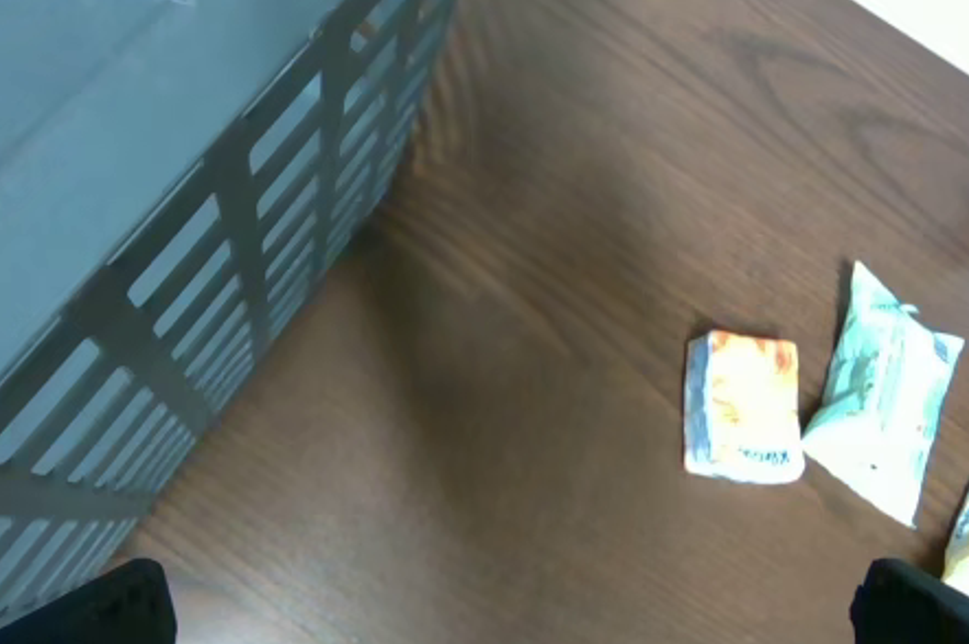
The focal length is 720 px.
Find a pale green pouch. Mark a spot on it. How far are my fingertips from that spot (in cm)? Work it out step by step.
Where the fingertips would meet: pixel (499, 601), depth ≈ 9.5 cm
Pale green pouch: pixel (869, 434), depth ≈ 36.3 cm
Forward = object depth - fingertip depth = 36.3 - 9.5 = 26.8 cm
Right of the fingertips ≈ 18.6 cm
Down from the fingertips ≈ 1.0 cm
Total distance = sqrt(forward^2 + right^2 + down^2) = sqrt(26.8^2 + 18.6^2 + 1.0^2) = 32.6 cm
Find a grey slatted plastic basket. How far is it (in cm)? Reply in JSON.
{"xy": [222, 136], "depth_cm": 8.8}
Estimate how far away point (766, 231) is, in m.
0.429
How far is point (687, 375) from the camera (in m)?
0.388
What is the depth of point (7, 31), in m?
0.327
